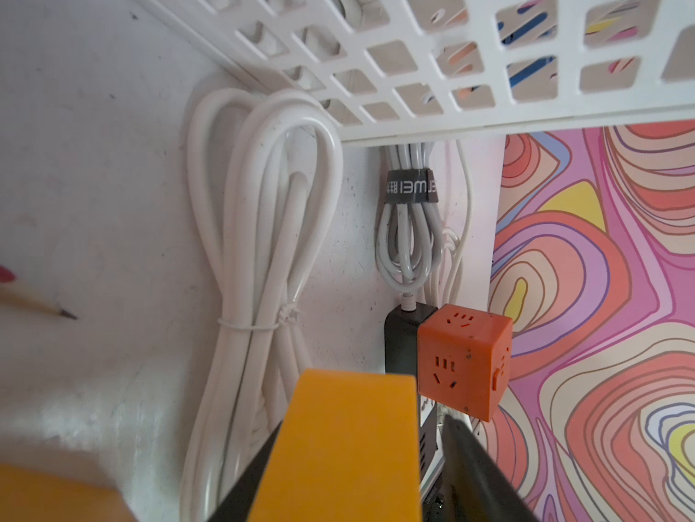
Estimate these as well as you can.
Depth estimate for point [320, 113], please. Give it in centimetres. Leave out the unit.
12.1

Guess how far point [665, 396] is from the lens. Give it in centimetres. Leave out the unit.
46.8

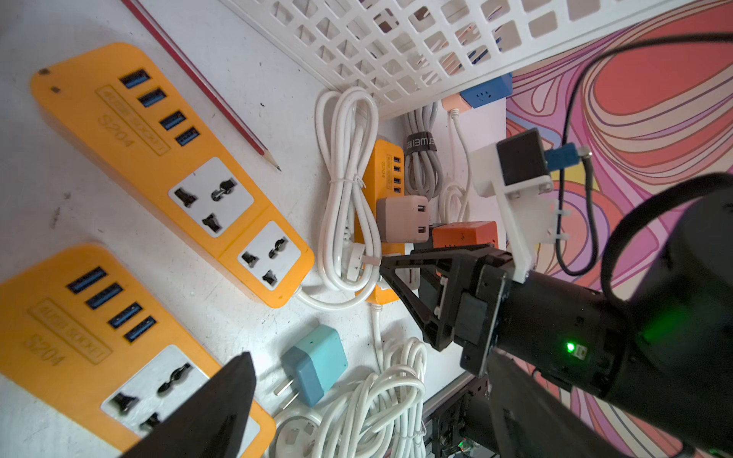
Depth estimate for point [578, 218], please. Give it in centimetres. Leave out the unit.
58.8

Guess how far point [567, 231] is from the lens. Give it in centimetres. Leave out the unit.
60.1

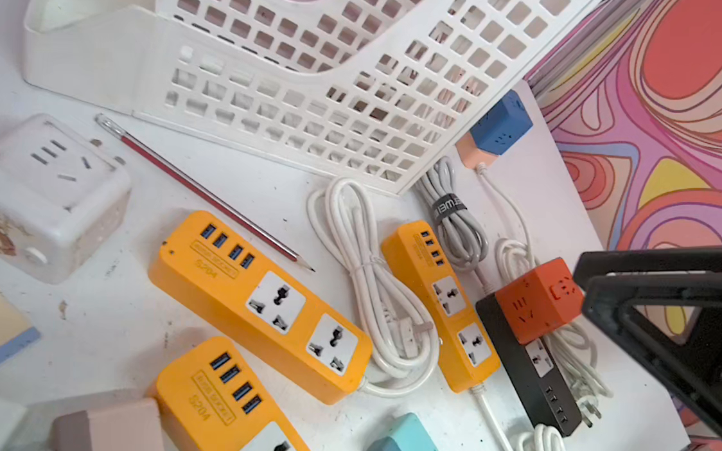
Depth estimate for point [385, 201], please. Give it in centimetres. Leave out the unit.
47.1

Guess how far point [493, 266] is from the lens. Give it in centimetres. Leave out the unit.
52.4

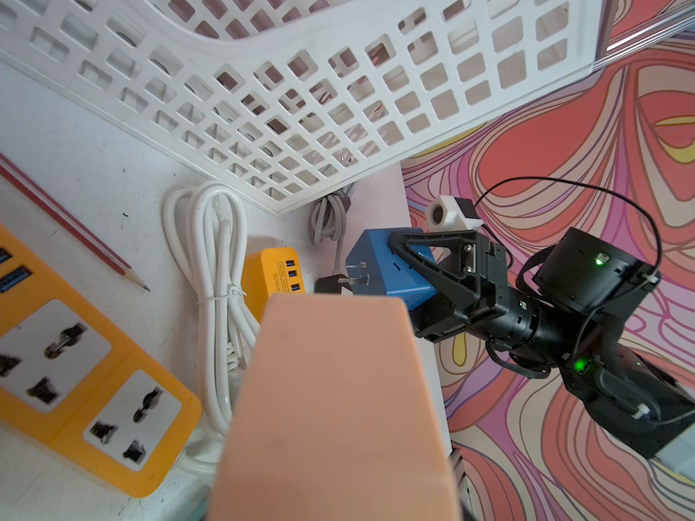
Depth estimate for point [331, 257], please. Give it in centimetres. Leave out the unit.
38.9

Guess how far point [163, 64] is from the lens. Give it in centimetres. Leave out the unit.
16.3

